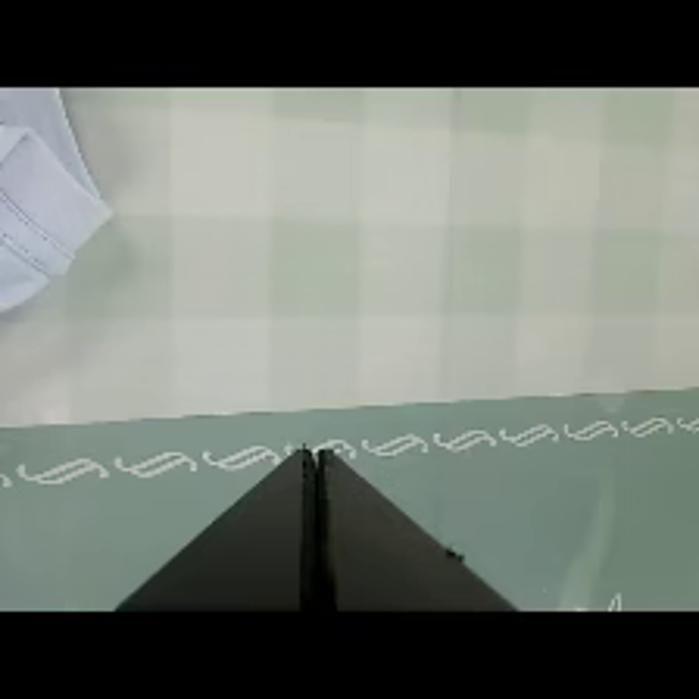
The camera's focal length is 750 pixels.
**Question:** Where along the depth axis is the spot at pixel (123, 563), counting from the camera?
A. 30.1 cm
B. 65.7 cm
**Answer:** A

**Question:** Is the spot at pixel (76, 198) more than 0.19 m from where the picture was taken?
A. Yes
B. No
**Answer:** A

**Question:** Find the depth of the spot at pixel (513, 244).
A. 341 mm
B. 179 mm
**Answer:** A

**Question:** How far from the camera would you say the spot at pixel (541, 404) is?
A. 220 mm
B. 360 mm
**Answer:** B

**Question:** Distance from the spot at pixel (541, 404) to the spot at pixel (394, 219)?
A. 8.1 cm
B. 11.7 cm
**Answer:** B

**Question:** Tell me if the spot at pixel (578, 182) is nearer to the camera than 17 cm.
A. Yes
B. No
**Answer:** B

